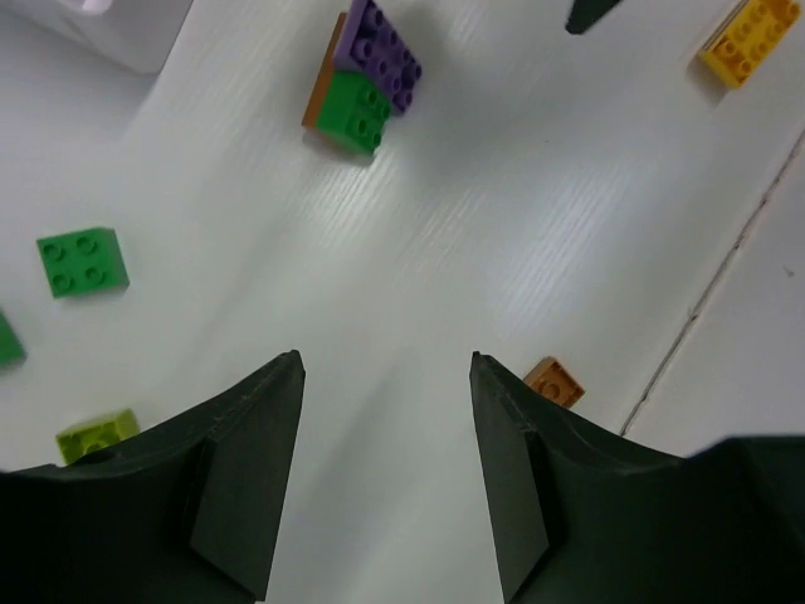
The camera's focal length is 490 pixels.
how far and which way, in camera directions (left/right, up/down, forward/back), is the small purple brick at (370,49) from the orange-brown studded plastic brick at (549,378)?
left by 108 millimeters, up by 172 millimeters, back by 70 millimeters
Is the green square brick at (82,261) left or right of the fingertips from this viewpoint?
left
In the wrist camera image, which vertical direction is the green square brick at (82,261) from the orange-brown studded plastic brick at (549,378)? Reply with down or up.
up
